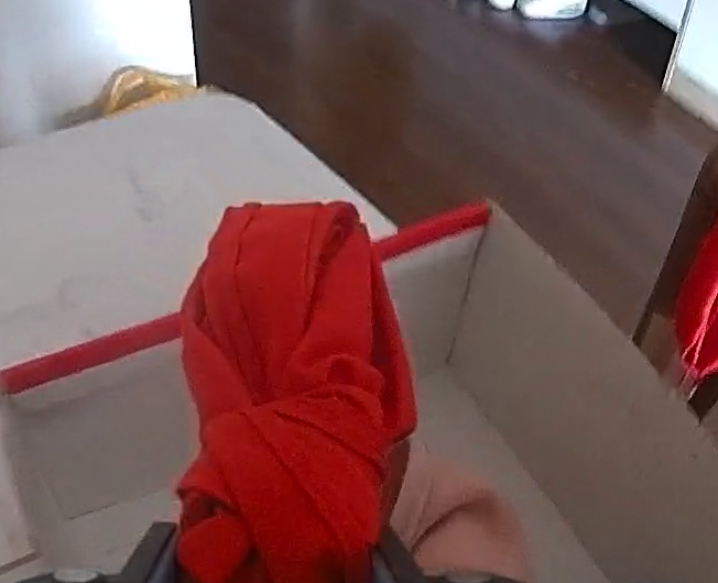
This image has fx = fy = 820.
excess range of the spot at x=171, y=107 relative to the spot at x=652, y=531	244 millimetres
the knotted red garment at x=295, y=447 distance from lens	136 millimetres
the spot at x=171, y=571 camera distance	120 millimetres
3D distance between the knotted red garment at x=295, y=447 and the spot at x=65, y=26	1195 millimetres
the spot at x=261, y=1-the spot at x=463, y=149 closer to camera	The spot at x=463, y=149
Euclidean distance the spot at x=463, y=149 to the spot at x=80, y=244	1345 millimetres
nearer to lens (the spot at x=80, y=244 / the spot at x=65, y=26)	The spot at x=80, y=244
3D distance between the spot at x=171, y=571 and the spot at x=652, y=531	227 millimetres
